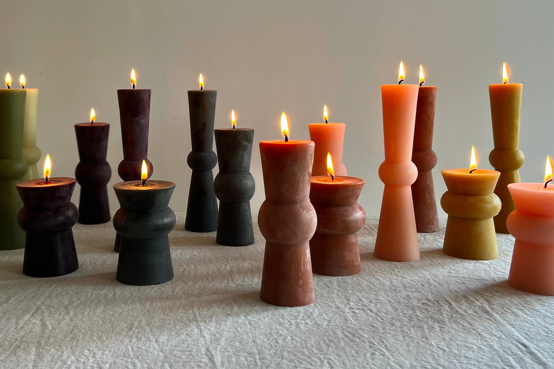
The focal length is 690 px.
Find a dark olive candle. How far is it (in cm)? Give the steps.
Pixel: (8, 168)
Opposite edges: (5, 249), (9, 89)
Size in the image = √((9 - 5)² + (249 - 89)²) = 160 px
Real size ≈ 19.6 cm
Distance from the camera = focal length · real size / size in the image = 690 · 19.6 / 160 = 84.5 cm
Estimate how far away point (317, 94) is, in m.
1.087
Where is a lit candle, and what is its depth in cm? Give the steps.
Pixel: (544, 236)
Opposite edges: (544, 293), (547, 157)
Size in the image = √((547 - 544)² + (293 - 157)²) = 136 px
Real size ≈ 13.3 cm
Distance from the camera = focal length · real size / size in the image = 690 · 13.3 / 136 = 67.5 cm
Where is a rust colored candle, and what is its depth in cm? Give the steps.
Pixel: (287, 220)
Opposite edges: (284, 114), (287, 304)
Size in the image = √((287 - 284)² + (304 - 114)²) = 190 px
Real size ≈ 17.9 cm
Distance from the camera = focal length · real size / size in the image = 690 · 17.9 / 190 = 65.0 cm
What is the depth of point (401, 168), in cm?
78.2
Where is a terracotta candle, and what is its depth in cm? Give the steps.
Pixel: (398, 174)
Opposite edges: (395, 261), (400, 63)
Size in the image = √((400 - 395)² + (261 - 63)²) = 198 px
Real size ≈ 22.3 cm
Distance from the camera = focal length · real size / size in the image = 690 · 22.3 / 198 = 77.7 cm
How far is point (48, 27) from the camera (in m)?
1.076
